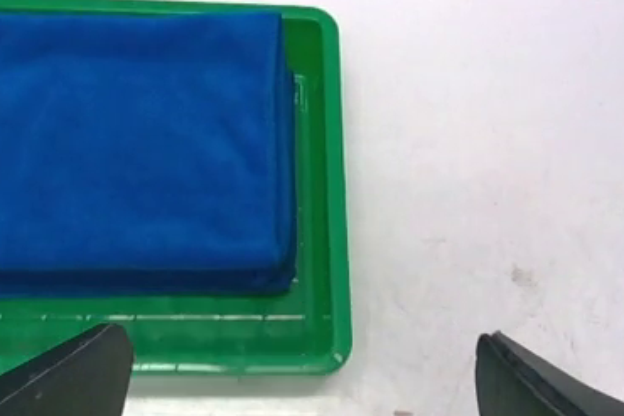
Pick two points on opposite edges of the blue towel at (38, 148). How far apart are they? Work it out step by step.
Physical span ≈ 18.1 cm
Opposite edges: (37, 16), (41, 296)
Apparent span = √((41 - 37)² + (296 - 16)²) = 280 px
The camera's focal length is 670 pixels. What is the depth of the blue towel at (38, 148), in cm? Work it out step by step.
Depth = focal length · physical span / apparent span = 670 · 18.1 / 280 = 43.3 cm
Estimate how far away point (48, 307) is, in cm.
42.0
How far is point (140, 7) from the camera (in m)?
0.435
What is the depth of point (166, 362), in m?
0.375
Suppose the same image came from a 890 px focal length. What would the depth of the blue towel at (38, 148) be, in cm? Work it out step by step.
Depth = focal length · physical span / apparent span = 890 · 18.1 / 280 = 57.5 cm
